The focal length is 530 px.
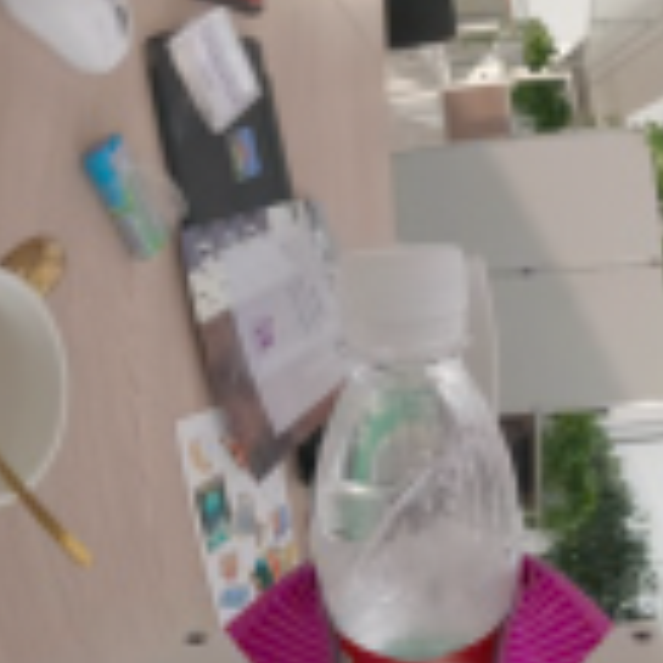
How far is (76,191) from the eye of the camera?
29.4cm

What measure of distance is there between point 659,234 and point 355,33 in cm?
227.8

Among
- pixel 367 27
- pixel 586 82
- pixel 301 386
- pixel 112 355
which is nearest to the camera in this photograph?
pixel 112 355

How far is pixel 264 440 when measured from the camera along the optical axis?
436 mm

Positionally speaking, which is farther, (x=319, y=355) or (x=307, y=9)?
(x=307, y=9)

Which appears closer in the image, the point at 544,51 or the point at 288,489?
the point at 288,489

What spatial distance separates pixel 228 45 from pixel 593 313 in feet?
8.471

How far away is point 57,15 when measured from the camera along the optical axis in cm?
23.6

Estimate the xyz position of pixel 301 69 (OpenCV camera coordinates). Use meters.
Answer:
(-0.049, -0.323, 0.606)

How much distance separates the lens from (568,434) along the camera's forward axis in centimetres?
269.9

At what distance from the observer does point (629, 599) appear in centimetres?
300.6

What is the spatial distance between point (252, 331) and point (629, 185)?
2.645m

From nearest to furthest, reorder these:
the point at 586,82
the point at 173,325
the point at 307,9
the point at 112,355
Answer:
the point at 112,355
the point at 173,325
the point at 307,9
the point at 586,82

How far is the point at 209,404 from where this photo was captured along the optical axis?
41.1cm

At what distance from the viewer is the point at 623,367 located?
8.122 feet

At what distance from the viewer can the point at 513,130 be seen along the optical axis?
9.075ft

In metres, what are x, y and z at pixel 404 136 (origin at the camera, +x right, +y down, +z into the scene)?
(0.404, -1.168, 3.019)

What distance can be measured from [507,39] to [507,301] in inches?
64.23

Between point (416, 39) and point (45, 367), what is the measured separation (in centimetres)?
138.9

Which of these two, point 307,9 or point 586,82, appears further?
point 586,82

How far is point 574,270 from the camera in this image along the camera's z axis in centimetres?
255.5

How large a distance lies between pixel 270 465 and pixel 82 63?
33.9cm

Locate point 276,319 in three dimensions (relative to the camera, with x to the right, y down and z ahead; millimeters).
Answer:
(-50, -11, 481)
